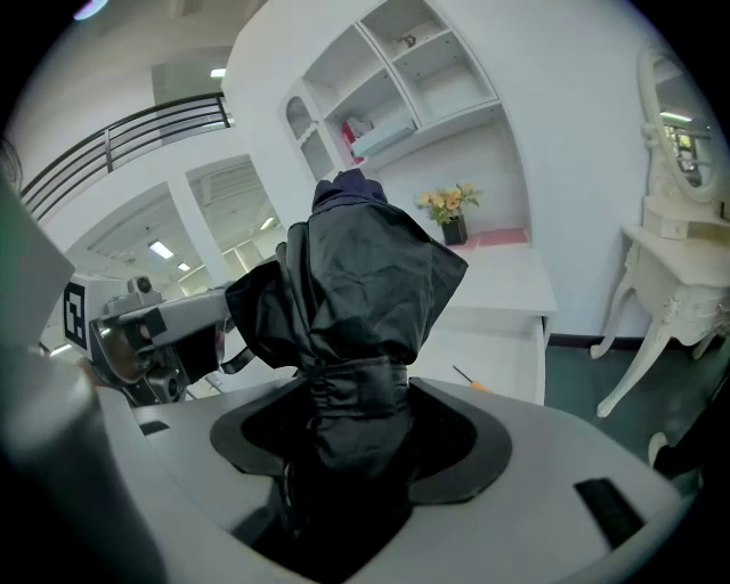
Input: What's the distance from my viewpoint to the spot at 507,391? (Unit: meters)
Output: 0.287 meters
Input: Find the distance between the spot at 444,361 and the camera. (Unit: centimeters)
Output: 44.1 centimeters
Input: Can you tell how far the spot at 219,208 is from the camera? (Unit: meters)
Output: 2.432 meters
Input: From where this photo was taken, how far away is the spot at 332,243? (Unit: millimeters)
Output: 97 millimeters
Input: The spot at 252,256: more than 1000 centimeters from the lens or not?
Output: no
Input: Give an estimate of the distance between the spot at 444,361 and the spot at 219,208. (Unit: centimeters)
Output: 387.9 centimeters
